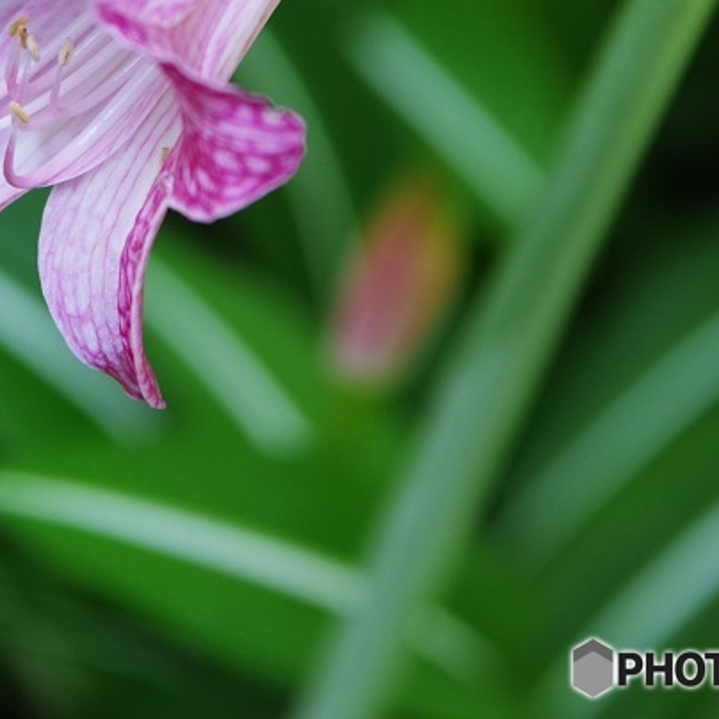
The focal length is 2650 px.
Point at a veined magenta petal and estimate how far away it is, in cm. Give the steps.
Position in the image: (111, 253)
Edge pixels: (93, 365), (166, 100)
Span in the image = √((166 − 93)² + (365 − 100)²) = 275 px
Actual span ≈ 3.0 cm
Distance = focal length × actual span / span in the image = 2650 × 3.0 / 275 = 28.9 cm
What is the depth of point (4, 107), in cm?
30.5
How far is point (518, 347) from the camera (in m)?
0.34
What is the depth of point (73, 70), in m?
0.30
